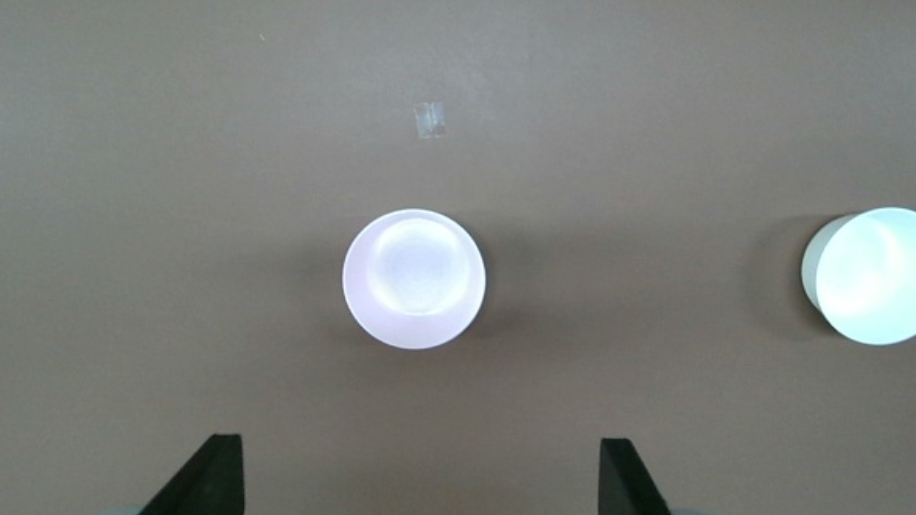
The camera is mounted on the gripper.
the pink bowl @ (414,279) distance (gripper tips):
38.5 cm
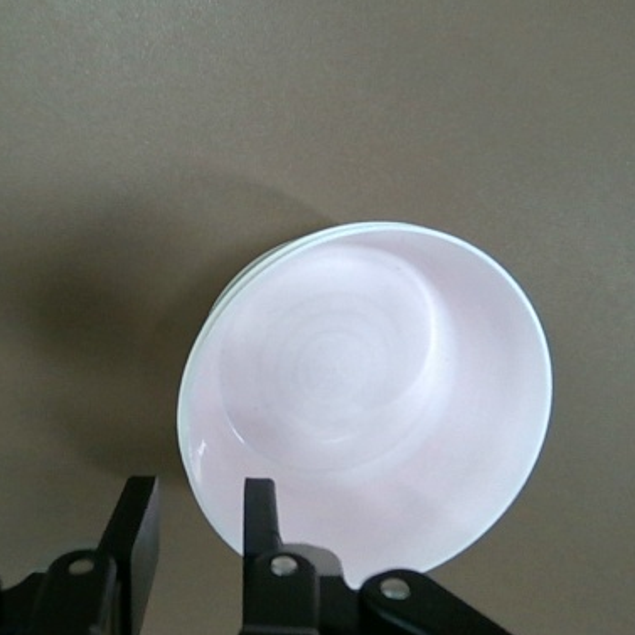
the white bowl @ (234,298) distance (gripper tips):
7.1 cm
